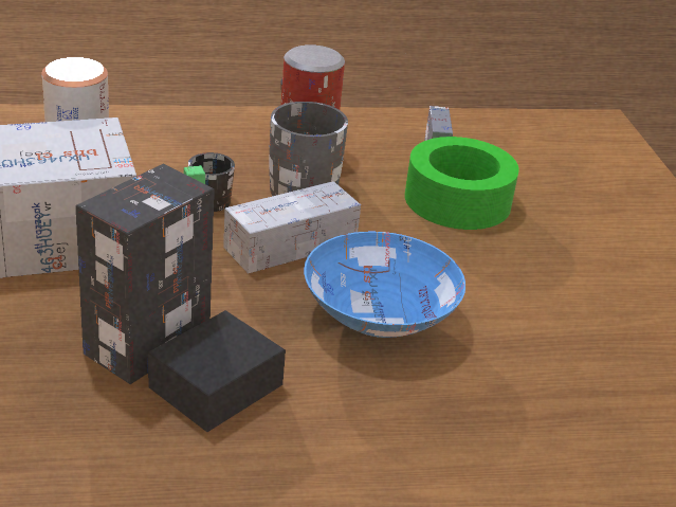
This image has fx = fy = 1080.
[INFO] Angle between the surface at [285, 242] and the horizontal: 90 degrees
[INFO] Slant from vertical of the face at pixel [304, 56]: 90 degrees
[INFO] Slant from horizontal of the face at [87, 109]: 90 degrees
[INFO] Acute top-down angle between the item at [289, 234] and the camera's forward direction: 54 degrees
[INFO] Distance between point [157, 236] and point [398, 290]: 27.2 cm
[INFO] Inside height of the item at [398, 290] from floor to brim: 4.5 cm
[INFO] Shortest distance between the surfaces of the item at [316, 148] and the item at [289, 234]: 2.2 cm
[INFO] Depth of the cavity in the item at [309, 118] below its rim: 8.4 cm
